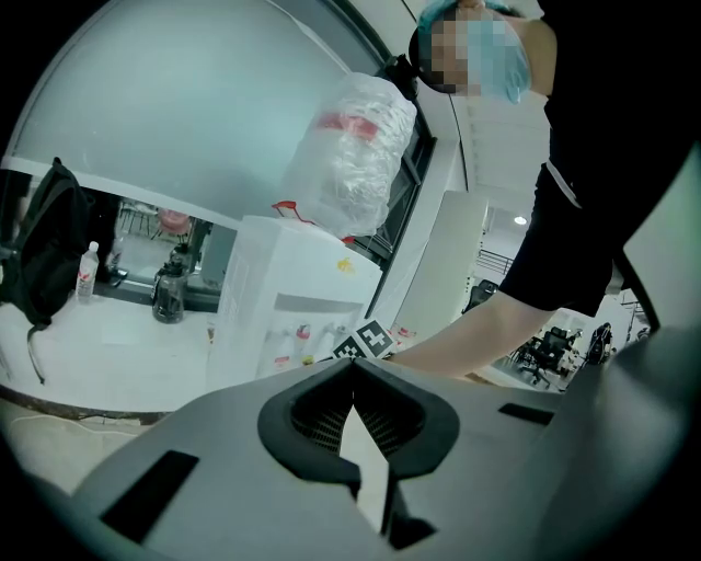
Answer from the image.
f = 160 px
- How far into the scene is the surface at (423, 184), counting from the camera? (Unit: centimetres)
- Maybe 167.3 cm.
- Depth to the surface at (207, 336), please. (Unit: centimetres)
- Close to 46.7 cm.
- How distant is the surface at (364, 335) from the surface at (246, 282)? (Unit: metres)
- 0.221 m or so.
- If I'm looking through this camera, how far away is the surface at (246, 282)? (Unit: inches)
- 10.3 in.
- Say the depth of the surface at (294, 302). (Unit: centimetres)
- 29.7 cm or so.
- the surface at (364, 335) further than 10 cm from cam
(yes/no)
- yes
